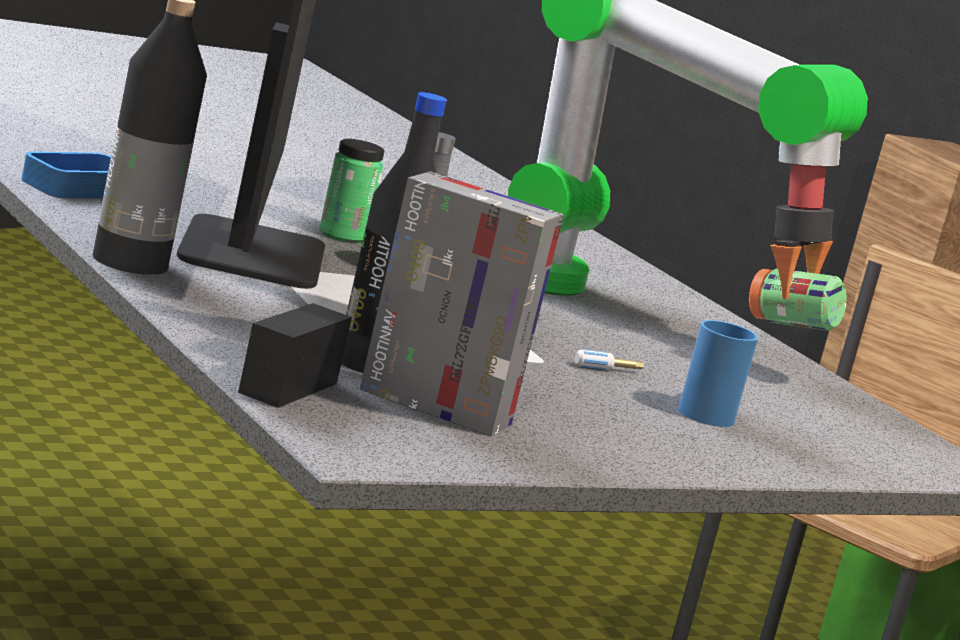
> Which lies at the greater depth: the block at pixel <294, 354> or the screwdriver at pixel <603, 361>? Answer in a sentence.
Between the block at pixel <294, 354> and the screwdriver at pixel <603, 361>, the object deeper in the scene is the screwdriver.
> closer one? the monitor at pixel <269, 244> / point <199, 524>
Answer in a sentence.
Looking at the monitor at pixel <269, 244> and point <199, 524>, the camera sits closer to the monitor at pixel <269, 244>.
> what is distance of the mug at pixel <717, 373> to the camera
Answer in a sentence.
The depth of the mug at pixel <717, 373> is 2.49 meters.
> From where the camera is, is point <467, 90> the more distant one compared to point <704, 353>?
Yes.
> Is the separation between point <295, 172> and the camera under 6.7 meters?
Yes.
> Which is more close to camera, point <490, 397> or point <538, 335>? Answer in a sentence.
Comparing point <490, 397> with point <538, 335>, the nearer to the camera is point <490, 397>.
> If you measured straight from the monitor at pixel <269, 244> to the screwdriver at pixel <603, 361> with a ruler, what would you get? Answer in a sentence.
The 3D distance between the monitor at pixel <269, 244> and the screwdriver at pixel <603, 361> comes to 0.46 meters.
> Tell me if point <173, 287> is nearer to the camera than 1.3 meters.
No.
